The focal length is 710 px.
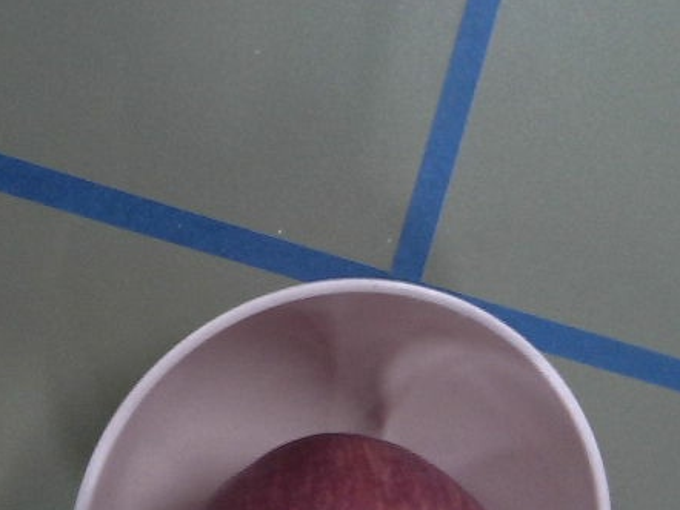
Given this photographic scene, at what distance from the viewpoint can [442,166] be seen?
0.215 metres

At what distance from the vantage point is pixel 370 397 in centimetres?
20.6

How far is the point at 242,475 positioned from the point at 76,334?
7.3cm

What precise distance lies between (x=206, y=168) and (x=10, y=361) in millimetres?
77

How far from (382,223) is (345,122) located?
0.104 feet

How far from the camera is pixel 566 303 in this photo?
0.743 feet

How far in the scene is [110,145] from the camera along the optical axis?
19.5 cm

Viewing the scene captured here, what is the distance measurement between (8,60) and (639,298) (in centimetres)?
20.0

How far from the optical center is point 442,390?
195 mm

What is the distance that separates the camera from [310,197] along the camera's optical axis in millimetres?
208

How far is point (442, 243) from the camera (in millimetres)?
217

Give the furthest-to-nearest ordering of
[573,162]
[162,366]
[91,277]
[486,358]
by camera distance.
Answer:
1. [573,162]
2. [91,277]
3. [486,358]
4. [162,366]

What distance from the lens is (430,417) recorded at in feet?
0.663

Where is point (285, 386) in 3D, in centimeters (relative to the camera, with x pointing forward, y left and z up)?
(20.2, 1.6, -3.7)

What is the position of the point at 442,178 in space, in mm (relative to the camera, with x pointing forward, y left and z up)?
(216, -30, 23)

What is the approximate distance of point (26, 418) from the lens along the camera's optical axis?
195 mm

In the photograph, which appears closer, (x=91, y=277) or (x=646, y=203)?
(x=91, y=277)

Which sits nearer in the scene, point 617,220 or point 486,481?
point 486,481

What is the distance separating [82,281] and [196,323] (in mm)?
34

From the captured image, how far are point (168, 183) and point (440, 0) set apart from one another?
96 mm

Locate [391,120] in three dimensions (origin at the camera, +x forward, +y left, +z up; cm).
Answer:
(21.1, -1.5, 4.0)

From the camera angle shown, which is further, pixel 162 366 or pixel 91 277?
pixel 91 277

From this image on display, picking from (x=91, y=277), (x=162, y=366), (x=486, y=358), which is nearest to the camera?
(x=162, y=366)
